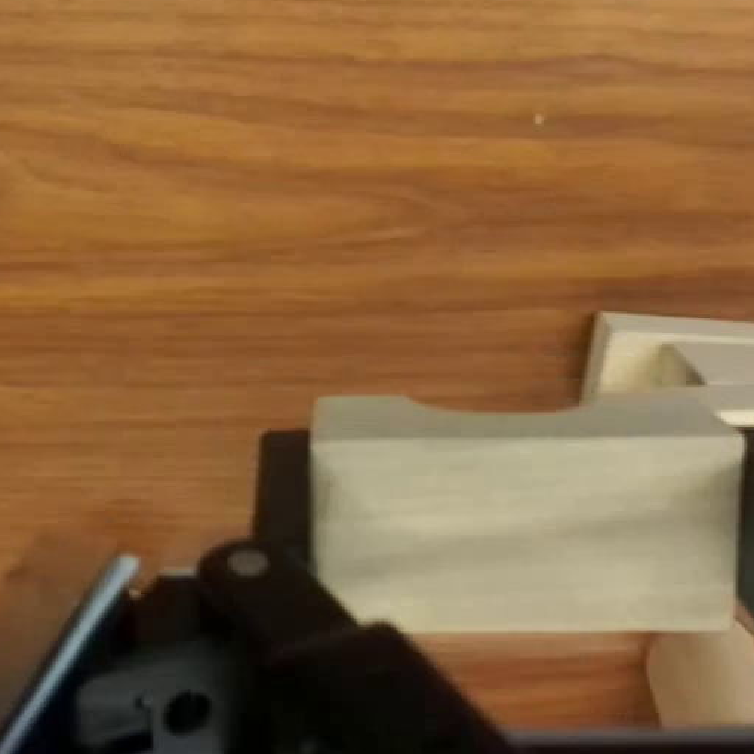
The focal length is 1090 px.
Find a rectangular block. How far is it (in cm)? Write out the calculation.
Position in the image: (510, 522)
Edge pixels: (525, 414), (526, 630)
Size in pixels = sqrt((526 - 525)^2 + (630 - 414)^2) = 216 px
Real size ≈ 3.1 cm
Depth = focal length * real size / size in pixels = 1090 * 3.1 / 216 = 15.6 cm
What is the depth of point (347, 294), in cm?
28.0
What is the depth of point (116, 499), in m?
0.302
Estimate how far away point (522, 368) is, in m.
0.286
